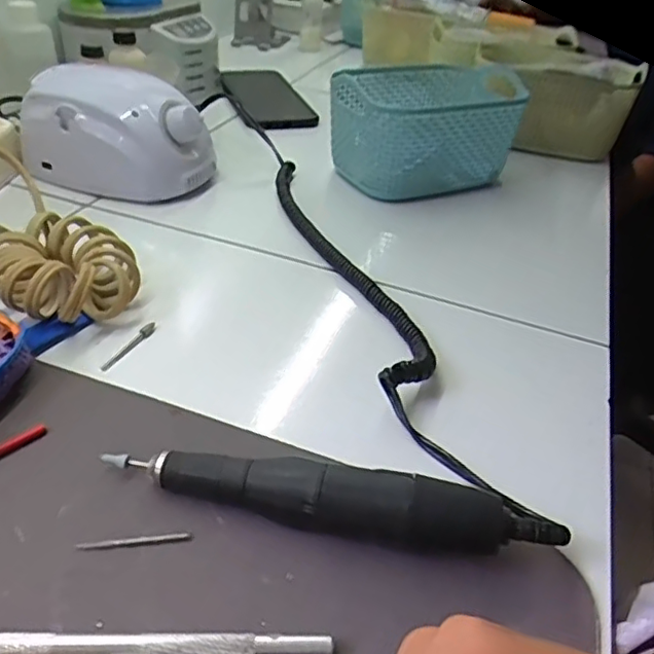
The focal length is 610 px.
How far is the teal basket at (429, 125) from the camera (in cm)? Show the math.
Opposite edges: (330, 125), (519, 125)
Physical size ~ 17.3 cm
Size in the image = 519 - 330 = 189 px
Distance = focal length * physical size / size in the image = 610 * 17.3 / 189 = 55.8 cm
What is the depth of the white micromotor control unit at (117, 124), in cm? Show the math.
Opposite edges: (19, 117), (213, 146)
Physical size ~ 16.5 cm
Size in the image = sqrt((213 - 19)**2 + (146 - 117)**2) = 196 px
Distance = focal length * physical size / size in the image = 610 * 16.5 / 196 = 51.4 cm
